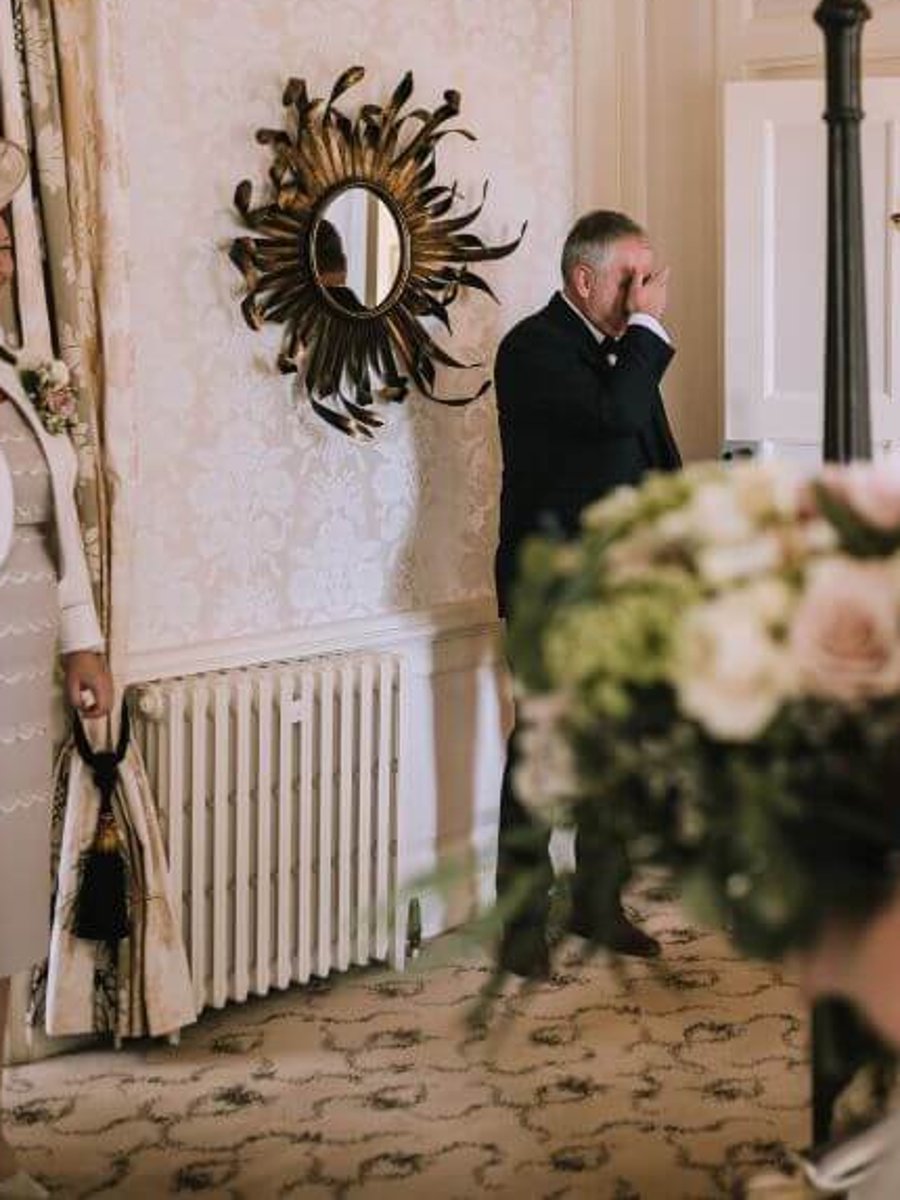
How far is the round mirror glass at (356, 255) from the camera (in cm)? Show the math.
Opposite edges: (361, 184), (361, 309)
Actual size: about 29.4 cm
Size in the image = 309 - 184 = 125 px
Focal length: about 1810 px
Distance from the camera = focal length * actual size / size in the image = 1810 * 29.4 / 125 = 425.7 cm
